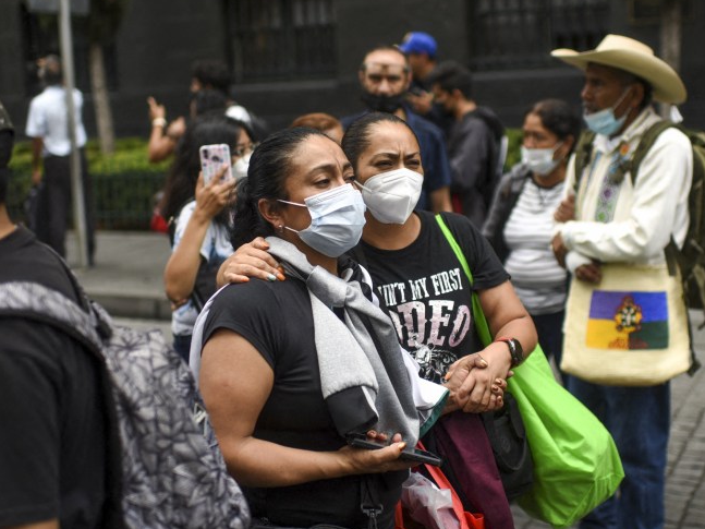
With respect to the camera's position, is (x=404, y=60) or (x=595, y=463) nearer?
(x=595, y=463)

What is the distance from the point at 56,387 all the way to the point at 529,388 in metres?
1.83

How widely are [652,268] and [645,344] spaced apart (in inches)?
11.3

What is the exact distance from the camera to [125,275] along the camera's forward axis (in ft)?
38.6

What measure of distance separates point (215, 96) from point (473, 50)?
9.49 meters

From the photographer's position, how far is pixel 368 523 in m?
2.77

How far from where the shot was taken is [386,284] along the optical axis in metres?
3.29

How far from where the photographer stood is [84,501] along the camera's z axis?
199cm

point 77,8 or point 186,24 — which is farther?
point 186,24

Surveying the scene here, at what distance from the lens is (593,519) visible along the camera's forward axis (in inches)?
188

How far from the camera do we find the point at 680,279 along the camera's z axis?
4.44 meters

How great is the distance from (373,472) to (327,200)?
26.7 inches

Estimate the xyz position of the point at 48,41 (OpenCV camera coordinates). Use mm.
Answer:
(-5197, -3801, 19973)

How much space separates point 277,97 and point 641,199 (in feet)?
45.0

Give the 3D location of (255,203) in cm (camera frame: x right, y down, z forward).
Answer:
(-25, -16, 299)

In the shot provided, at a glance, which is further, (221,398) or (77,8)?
(77,8)

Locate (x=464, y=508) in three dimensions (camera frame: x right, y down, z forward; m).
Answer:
(0.31, 0.67, 3.20)

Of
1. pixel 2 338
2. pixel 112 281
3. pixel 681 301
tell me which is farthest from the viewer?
pixel 112 281

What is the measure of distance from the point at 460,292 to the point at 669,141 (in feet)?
4.60

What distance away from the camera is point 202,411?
2255 mm

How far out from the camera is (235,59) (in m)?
18.3

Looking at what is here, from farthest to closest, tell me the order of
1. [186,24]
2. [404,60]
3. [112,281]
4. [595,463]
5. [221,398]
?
[186,24] > [112,281] > [404,60] > [595,463] > [221,398]

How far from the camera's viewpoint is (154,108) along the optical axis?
9.32m
